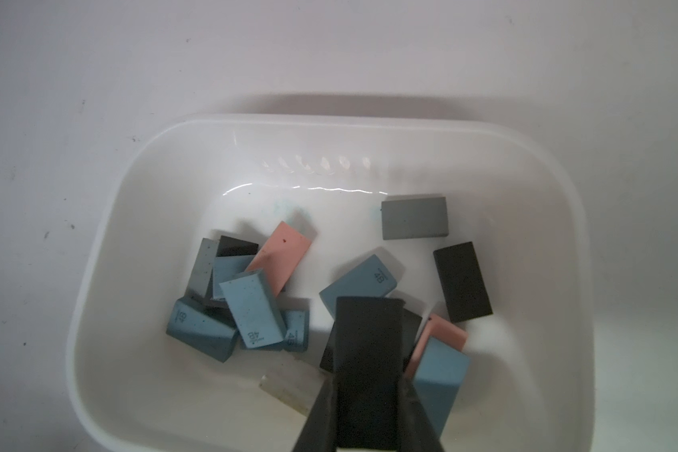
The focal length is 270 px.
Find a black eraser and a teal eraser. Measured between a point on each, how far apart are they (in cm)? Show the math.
Black eraser: pixel (463, 286), depth ≈ 17.5 cm
Teal eraser: pixel (204, 327), depth ≈ 18.0 cm
Gap across the image ≈ 17.4 cm
Depth gap = 18.0 - 17.5 = 0.5 cm
Distance = sqrt(gap across the image^2 + depth gap^2) = sqrt(17.4^2 + 0.5^2) = 17.4 cm
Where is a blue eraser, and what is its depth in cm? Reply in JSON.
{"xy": [441, 369], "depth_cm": 15.7}
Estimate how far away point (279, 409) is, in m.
0.168
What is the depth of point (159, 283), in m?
0.182
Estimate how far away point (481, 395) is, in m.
0.170
